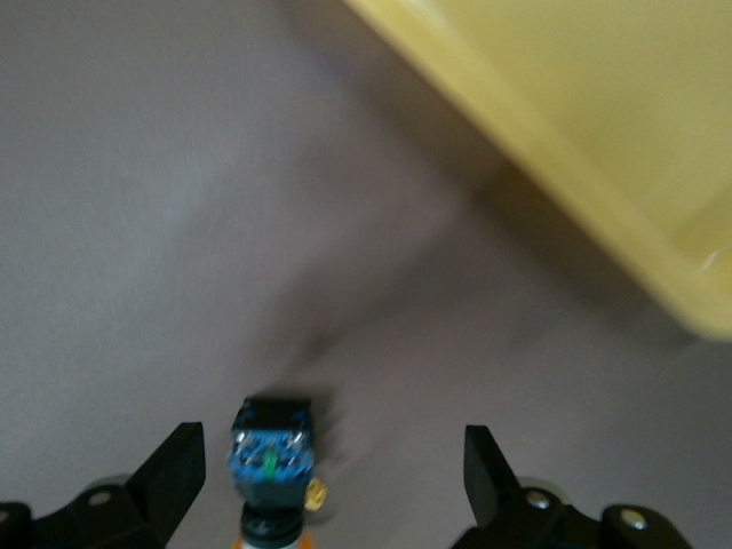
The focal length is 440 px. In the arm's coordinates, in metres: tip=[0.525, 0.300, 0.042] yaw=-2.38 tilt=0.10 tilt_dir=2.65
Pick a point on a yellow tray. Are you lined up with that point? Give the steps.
Yellow tray: pixel (606, 96)
Going straight down, the gripper lands at: (342, 378)
Offset right in the image ~ 0.116 m
Offset up in the image ~ 0.129 m
Image right, in the arm's axes = (cos(yaw), sin(yaw)) = (cos(-2.38), sin(-2.38)) = (-0.724, -0.690)
Image up, in the arm's axes = (-sin(yaw), cos(yaw)) = (0.690, -0.724)
Move = offset right * image right + offset up * image up = 0.116 * (-0.724, -0.690) + 0.129 * (0.690, -0.724) = (0.005, -0.173) m
New position = tip + move = (0.525, 0.300) + (0.005, -0.173) = (0.530, 0.127) m
Length of the move = sqrt(0.005**2 + (-0.173)**2) = 0.173 m
Lined up (within 0.02 m)? 0.173 >= 0.02, so no
